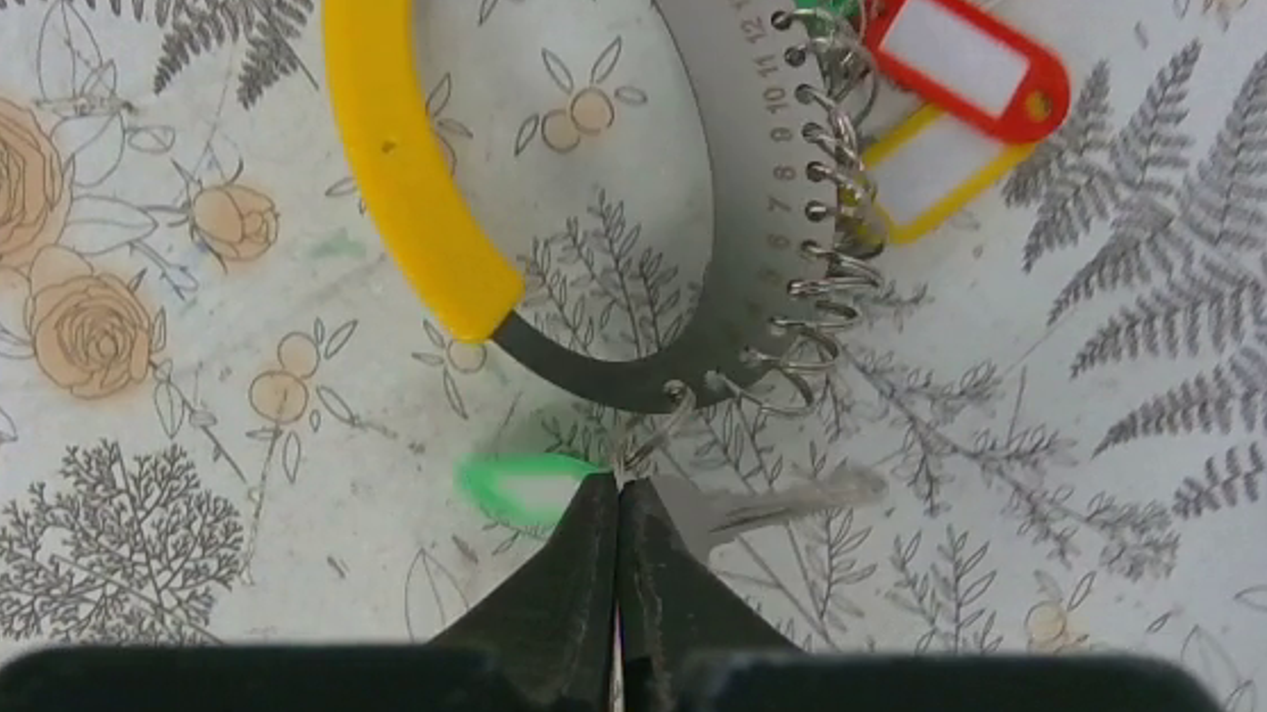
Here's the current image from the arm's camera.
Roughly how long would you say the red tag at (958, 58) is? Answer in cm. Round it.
5 cm.
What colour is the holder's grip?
Yellow
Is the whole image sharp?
No, parts are blurry
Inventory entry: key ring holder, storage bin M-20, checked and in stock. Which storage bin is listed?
The listed storage bin is M-20.
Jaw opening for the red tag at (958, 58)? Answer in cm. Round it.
2 cm.
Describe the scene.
A curved metal holder with a yellow grip, numbered holes and wire rings lies on a surface printed with flowers and ferns. Red, yellow and green tags are near the rings. Dark gripper jaws reach in from the bottom edge.
